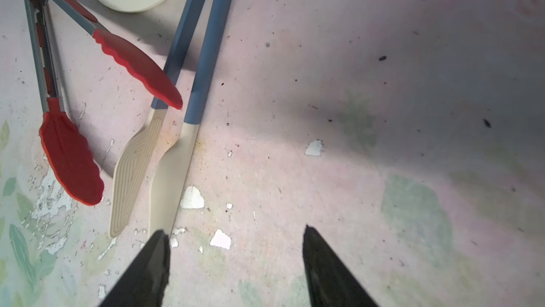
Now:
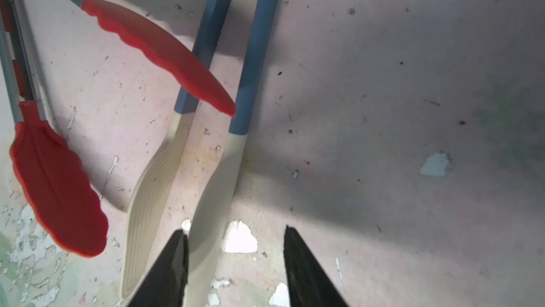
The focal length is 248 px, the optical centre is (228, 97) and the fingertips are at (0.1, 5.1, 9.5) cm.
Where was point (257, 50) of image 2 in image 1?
[206, 68]
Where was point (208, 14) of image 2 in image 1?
[174, 43]
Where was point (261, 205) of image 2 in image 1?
[207, 175]
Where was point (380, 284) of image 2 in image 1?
[280, 228]
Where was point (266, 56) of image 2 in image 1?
[214, 71]
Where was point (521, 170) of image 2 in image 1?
[363, 152]
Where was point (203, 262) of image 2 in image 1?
[167, 215]
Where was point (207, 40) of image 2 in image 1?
[174, 60]
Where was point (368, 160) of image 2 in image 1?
[274, 144]
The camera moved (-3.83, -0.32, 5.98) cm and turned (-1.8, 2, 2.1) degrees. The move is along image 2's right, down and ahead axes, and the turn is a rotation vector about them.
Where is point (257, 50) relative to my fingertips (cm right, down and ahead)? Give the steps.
In image 1: (206, 68)
Lens distortion: small
Without the rotation = (206, 68) rotated by (1.8, -2, -2.1) degrees = (196, 61)
Parallax in x = 196 − 257 = -61 px
Pixels from centre = 196 − 228 = -32 px
Depth = (focal length × move right − pixels from centre × move ahead) / parallax = (248 × (-3.83) − (-32) × 5.98) / (-61) = (-949.84 − (-191.36)) / (-61) = -758.48 / (-61) = 12.4 cm
Right of the camera ≈ 1.5 cm
Down from the camera ≈ -2.2 cm
Offset = (right, down, depth) − fingertips = (1.5, -2.2, 12.4) − (0.1, 5.1, 9.5) = (1.4, -7.3, 2.9) cm
If I closed now, would that point be between the fingertips? no
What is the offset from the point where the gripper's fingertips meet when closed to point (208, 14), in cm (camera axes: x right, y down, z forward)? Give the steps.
In image 1: (174, 43)
Lens distortion: small
Without the rotation = (174, 43) rotated by (1.8, -2, -2.1) degrees = (162, 37)
Parallax in x = 162 − 208 = -46 px
Pixels from centre = 162 − 228 = -66 px
Depth = (focal length × move right − pixels from centre × move ahead) / parallax = (248 × (-3.83) − (-66) × 5.98) / (-46) = (-949.84 − (-394.68)) / (-46) = -555.16 / (-46) = 12.1 cm
Right of the camera ≈ -1.0 cm
Down from the camera ≈ -3.7 cm
Offset = (right, down, depth) − fingertips = (-1.0, -3.7, 12.1) − (0.1, 5.1, 9.5) = (-1.1, -8.8, 2.6) cm
If I closed now, would that point be between the fingertips? no
